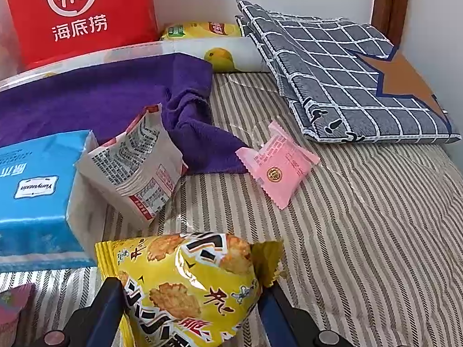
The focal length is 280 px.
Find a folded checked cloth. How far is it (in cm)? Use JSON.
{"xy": [346, 74], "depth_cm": 28.6}
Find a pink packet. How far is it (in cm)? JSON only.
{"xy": [277, 165], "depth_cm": 19.9}
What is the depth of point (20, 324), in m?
0.146
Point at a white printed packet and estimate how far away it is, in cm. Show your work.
Location: (136, 169)
Opposite edges: (117, 136), (167, 201)
Size in the image = √((167 − 117)² + (201 − 136)²) = 82 px
Physical size ≈ 5.4 cm
Depth = focal length × physical size ÷ size in the image = 280 × 5.4 ÷ 82 = 18.4 cm
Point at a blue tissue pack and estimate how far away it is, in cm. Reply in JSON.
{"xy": [9, 201], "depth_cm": 13.8}
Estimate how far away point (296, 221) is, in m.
0.190
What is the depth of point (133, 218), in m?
0.185
